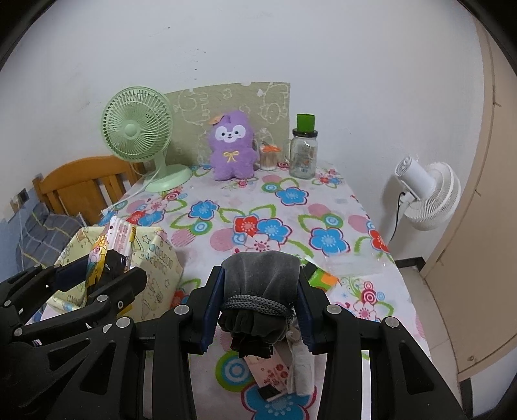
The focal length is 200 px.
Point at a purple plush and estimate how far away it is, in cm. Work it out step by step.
Location: (234, 156)
Edges: (210, 147), (252, 143)
Span in the image = √((252 − 210)² + (147 − 143)²) = 42 px
Physical span ≈ 12.4 cm
Depth = focal length × physical span ÷ span in the image = 200 × 12.4 ÷ 42 = 59.0 cm
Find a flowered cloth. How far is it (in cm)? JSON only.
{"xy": [209, 219], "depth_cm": 42.9}
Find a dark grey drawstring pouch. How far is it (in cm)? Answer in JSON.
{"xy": [261, 282], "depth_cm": 9.8}
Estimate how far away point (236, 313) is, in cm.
9.0
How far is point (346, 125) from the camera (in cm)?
58.7
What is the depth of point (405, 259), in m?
1.042
